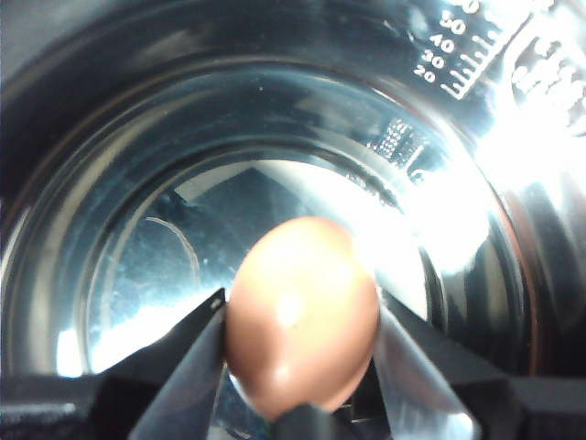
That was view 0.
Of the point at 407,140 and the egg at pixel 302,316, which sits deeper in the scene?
the point at 407,140
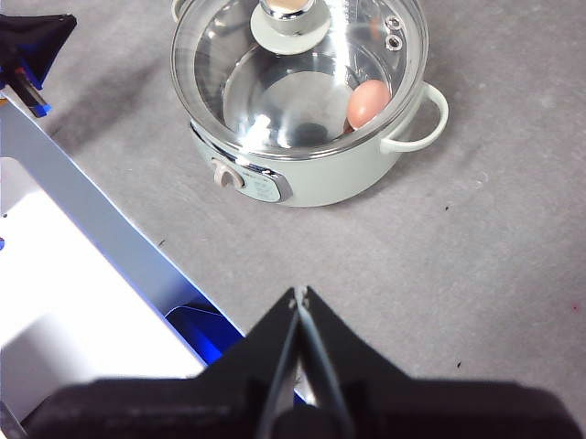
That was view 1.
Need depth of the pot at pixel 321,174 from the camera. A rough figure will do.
39 centimetres
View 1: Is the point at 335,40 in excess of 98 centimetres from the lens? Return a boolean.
false
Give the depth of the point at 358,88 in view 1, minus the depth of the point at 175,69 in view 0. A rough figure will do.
30 centimetres
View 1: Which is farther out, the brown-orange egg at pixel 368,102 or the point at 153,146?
the point at 153,146
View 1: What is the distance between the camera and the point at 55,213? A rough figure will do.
50 centimetres
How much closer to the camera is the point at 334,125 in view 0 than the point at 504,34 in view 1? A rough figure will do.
37 centimetres
